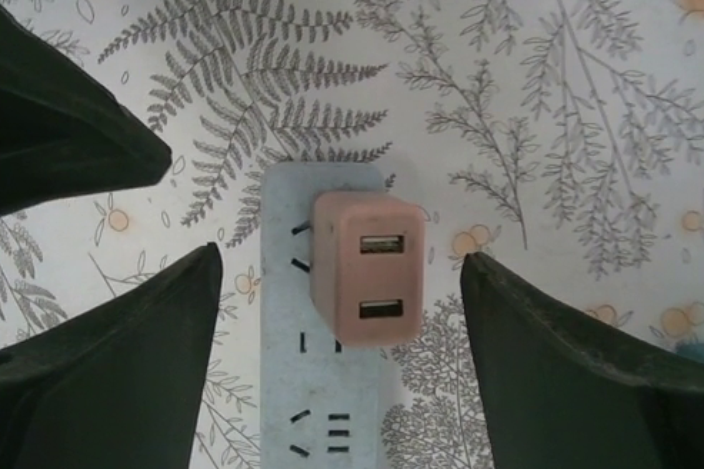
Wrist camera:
How far left or right should I steer the arm to line up with the pale socket strip at pixel (317, 449)? Tell me briefly.
Maybe 9 mm to the left.

Measure the gap from the fingertips to the pink plug at pixel (370, 283). Tell me briefly.
12 mm from the fingertips.

